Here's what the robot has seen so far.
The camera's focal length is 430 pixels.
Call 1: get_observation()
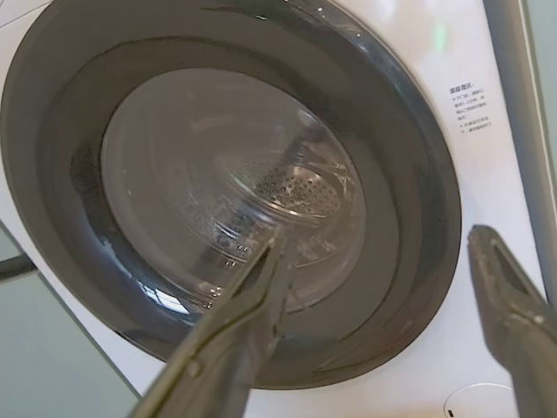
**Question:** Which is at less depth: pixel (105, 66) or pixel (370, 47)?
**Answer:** pixel (370, 47)

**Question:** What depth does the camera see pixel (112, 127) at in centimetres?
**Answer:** 48.8 cm

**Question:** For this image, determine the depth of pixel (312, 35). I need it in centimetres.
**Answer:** 35.5 cm

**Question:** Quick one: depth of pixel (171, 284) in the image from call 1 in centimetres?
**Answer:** 58.4 cm

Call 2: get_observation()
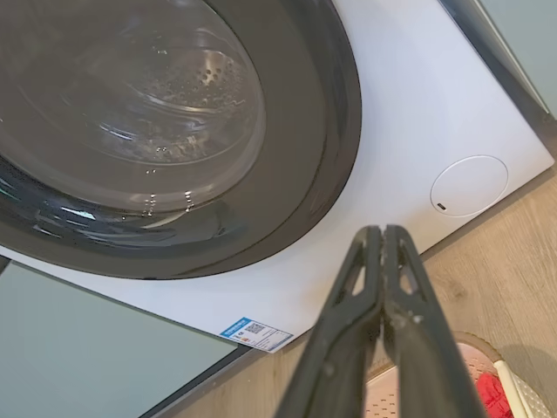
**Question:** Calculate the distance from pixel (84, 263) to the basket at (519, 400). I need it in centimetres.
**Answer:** 50.8 cm

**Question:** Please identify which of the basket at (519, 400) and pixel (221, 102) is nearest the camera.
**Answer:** the basket at (519, 400)

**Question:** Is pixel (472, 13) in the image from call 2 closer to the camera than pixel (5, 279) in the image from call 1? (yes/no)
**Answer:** yes

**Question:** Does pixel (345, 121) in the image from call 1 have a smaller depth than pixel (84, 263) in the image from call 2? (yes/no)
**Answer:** yes

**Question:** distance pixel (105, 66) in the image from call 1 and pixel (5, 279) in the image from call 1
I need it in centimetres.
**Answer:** 38.1 cm

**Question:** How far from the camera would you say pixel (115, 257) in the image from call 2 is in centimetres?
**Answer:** 58.9 cm

